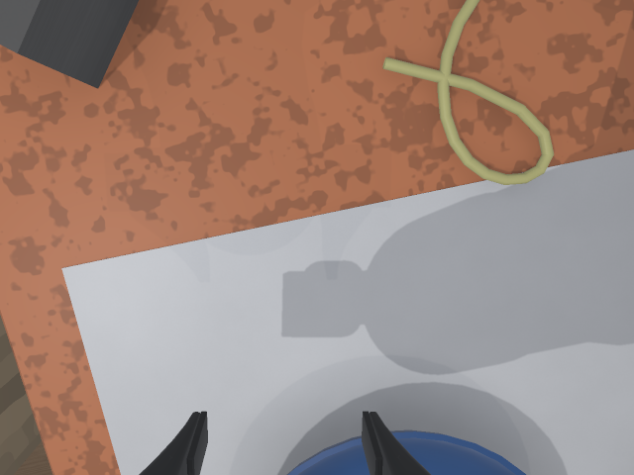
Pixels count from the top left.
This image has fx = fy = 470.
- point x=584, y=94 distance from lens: 23.3 centimetres
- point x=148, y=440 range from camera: 23.9 centimetres
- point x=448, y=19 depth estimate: 22.2 centimetres
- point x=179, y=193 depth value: 22.2 centimetres
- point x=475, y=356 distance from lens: 24.8 centimetres
